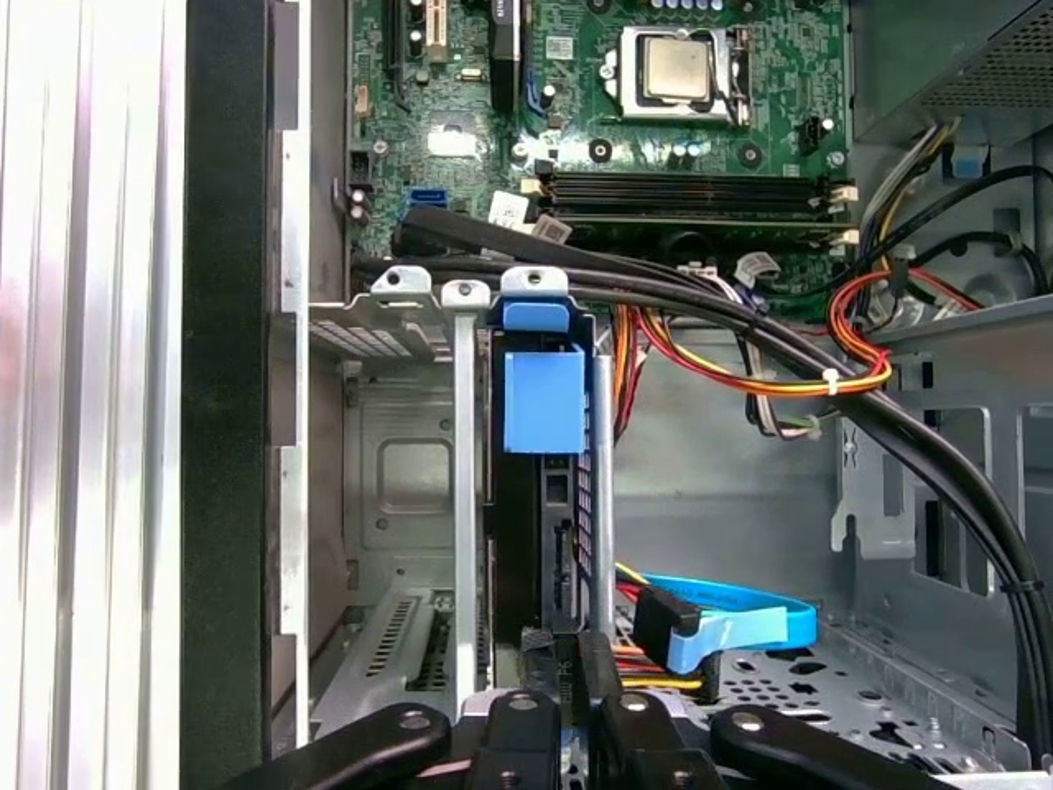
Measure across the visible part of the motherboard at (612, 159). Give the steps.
Real size ≈ 24.3 cm
Edges: (349, 159), (846, 159)
Size in pixels = 846 − 349 = 497 px
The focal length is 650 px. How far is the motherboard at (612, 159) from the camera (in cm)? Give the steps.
Depth = focal length × real size / size in pixels = 650 × 24.3 / 497 = 31.8 cm
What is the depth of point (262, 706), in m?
0.15
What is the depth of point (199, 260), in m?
0.15
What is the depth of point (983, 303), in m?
0.34
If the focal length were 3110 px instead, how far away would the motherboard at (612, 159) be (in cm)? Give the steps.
Depth = focal length × real size / size in pixels = 3110 × 24.3 / 497 = 152.1 cm
